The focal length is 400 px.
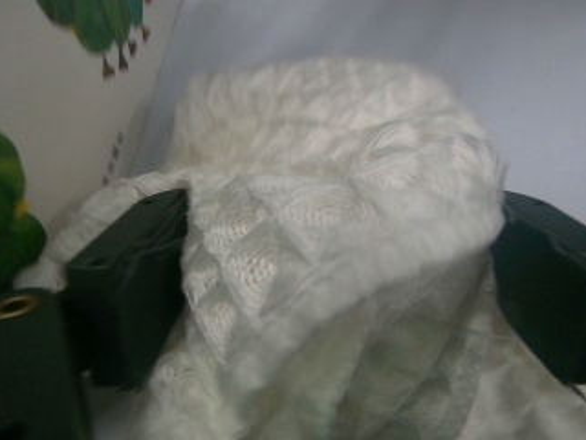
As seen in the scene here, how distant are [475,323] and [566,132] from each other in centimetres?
9.6

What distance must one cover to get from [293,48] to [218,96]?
61 mm

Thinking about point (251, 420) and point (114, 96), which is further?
point (114, 96)

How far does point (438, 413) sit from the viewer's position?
0.093 m

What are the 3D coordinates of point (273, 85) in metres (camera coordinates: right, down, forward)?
(-0.005, -0.037, 0.111)

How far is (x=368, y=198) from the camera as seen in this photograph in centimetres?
7.9

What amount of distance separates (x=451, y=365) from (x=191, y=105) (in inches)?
3.83

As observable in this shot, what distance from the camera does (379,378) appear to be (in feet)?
0.298

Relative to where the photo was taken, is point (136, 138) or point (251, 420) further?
point (136, 138)

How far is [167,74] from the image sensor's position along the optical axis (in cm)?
15.5

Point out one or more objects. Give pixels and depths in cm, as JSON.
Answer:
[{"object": "cloth", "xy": [328, 184], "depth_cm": 8.2}]

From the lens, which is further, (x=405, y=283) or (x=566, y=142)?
(x=566, y=142)

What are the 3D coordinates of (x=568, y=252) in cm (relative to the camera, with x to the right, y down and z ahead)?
(5.1, 0.6, 7.0)

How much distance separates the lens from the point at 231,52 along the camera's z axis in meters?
0.159

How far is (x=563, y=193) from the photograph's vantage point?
0.134 m

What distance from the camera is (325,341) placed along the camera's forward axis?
77 mm

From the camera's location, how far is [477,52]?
0.159m

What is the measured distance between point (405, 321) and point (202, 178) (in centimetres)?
5.6
